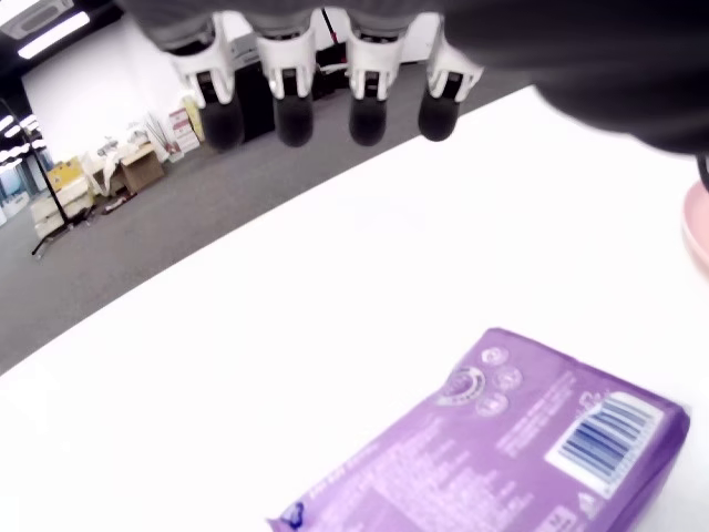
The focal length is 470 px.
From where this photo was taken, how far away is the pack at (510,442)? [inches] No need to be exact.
5 inches
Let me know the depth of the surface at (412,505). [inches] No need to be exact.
4 inches
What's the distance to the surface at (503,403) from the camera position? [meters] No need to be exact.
0.13 meters
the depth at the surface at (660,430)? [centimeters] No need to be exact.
10 centimeters
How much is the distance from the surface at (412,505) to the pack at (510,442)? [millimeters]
33 millimeters
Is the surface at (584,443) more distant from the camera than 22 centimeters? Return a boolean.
False
